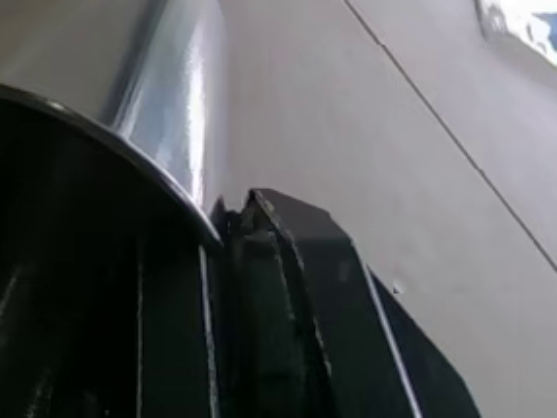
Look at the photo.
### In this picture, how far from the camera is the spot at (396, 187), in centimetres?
27.0 centimetres

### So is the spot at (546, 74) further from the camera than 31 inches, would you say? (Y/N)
N

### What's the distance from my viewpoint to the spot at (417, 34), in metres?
0.324 metres

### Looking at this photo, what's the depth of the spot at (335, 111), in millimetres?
261 millimetres

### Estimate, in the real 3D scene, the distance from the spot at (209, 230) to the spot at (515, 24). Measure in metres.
0.350 metres

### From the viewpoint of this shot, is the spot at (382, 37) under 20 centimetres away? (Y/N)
N

